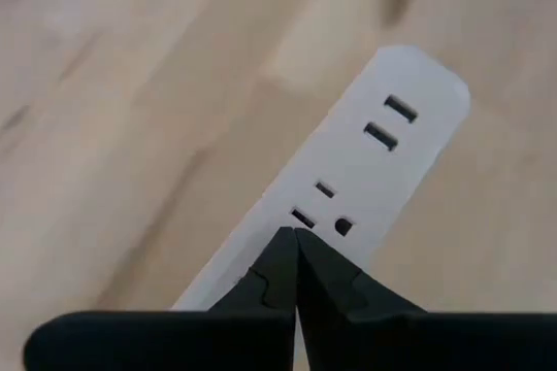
In the tool frame, what's the up-or-down component of the offset to the white plastic power strip at x=365, y=176 from the tool axis? Roughly is fine. Reply in plain English.
Answer:
Offset is 2cm up.
Is the white plastic power strip at x=365, y=176 left or right of the robot hand? Reply in plain English.
Answer:
Right for the white plastic power strip at x=365, y=176.
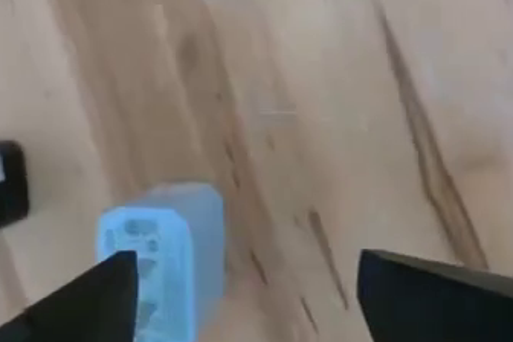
Is the white-blue charger left or right of the robot hand? Reply in plain English.
Answer:
Left for the white-blue charger.
